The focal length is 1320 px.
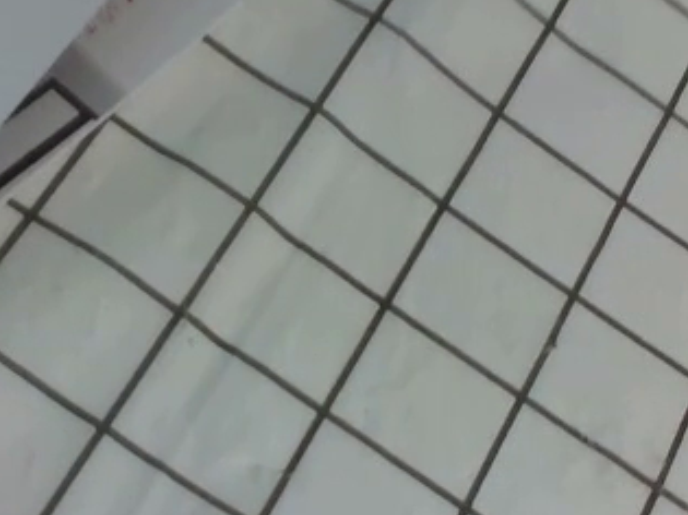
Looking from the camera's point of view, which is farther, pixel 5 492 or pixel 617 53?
pixel 617 53

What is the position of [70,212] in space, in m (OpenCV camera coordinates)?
(-0.077, -0.013, 0.374)

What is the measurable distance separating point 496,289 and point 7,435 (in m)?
0.159

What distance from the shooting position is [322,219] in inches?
15.88

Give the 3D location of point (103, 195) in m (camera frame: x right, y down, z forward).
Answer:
(-0.069, -0.018, 0.379)

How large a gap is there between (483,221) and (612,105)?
0.231 feet

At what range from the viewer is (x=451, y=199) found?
16.66 inches

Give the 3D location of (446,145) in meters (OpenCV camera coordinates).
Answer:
(0.032, -0.035, 0.430)

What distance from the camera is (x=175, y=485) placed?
35.5cm

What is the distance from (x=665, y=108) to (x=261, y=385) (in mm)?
184

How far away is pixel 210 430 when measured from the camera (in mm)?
364

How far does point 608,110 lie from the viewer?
459mm

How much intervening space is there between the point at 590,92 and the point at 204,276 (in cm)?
15.7

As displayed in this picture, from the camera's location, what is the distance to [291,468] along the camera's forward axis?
0.369 meters

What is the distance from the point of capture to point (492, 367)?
40.5cm

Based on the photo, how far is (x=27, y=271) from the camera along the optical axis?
36.2 cm

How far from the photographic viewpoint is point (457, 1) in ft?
1.482

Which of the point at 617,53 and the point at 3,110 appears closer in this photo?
the point at 3,110

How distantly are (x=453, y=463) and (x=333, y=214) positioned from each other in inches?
3.29

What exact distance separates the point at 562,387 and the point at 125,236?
0.142m
